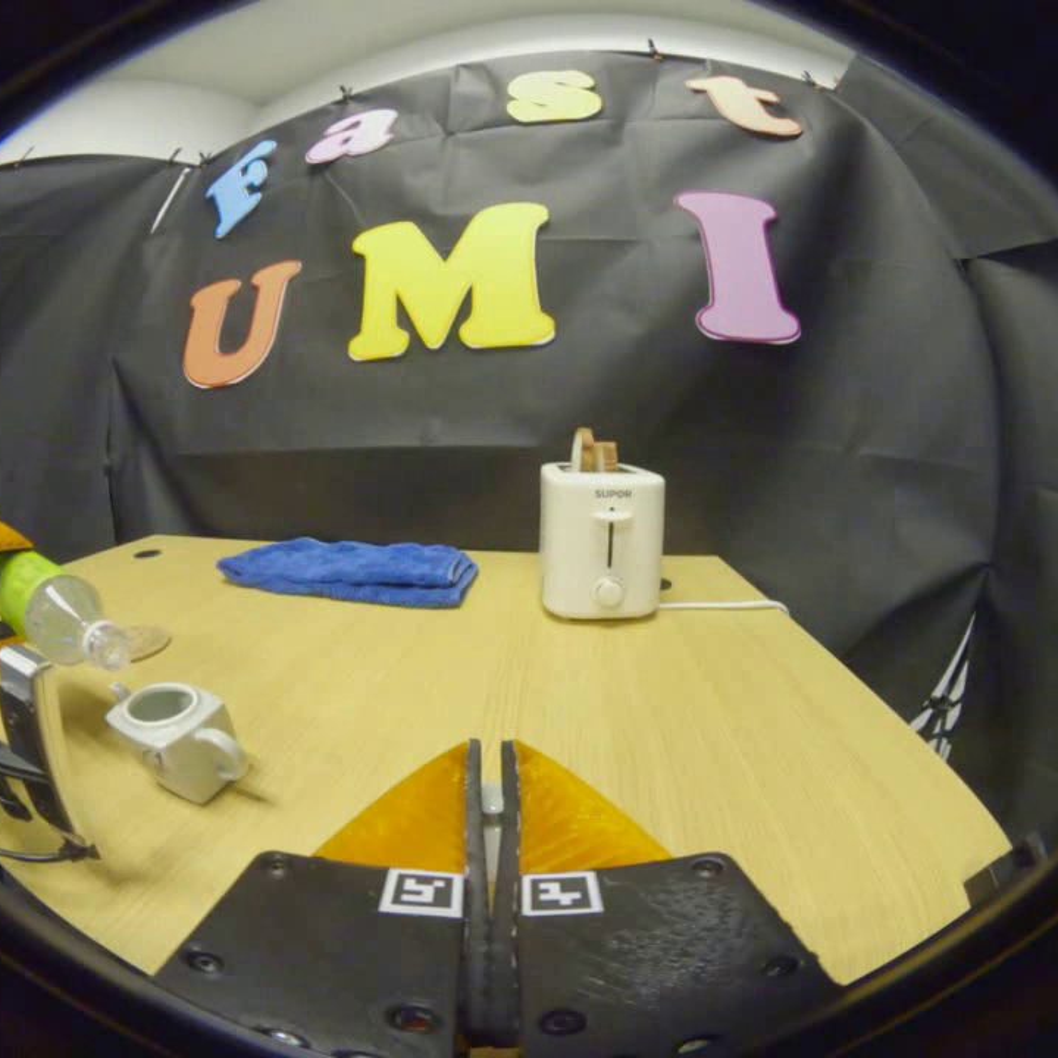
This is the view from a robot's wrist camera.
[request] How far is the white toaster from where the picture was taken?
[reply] about 0.451 m
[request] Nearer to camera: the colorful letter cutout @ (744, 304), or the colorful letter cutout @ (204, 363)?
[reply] the colorful letter cutout @ (744, 304)
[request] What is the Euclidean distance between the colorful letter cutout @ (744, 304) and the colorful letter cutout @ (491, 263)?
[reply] about 0.392 m
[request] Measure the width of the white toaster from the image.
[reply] about 0.125 m
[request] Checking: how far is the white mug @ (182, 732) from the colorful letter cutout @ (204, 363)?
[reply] about 0.927 m
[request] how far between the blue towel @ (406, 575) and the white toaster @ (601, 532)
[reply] about 0.241 m
